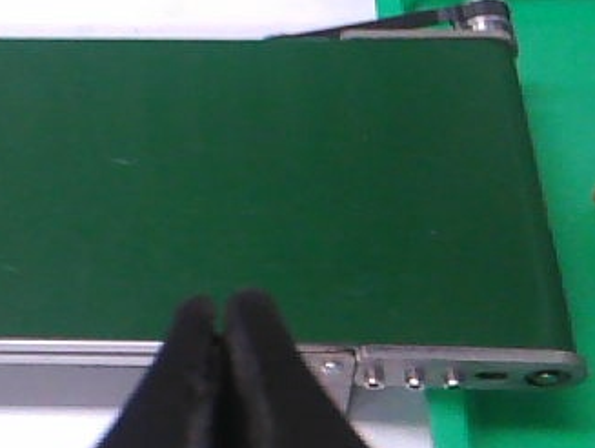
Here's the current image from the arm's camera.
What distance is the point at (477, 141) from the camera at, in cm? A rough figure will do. That's 38 centimetres.
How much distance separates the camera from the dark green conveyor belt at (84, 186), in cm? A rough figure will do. About 36 centimetres.
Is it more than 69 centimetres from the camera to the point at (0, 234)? no
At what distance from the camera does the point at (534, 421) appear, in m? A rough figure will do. Around 0.39 metres.
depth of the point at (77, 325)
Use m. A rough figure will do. Maybe 0.34 metres.
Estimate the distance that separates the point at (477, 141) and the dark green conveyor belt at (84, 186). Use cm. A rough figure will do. About 17 centimetres, straight-line.
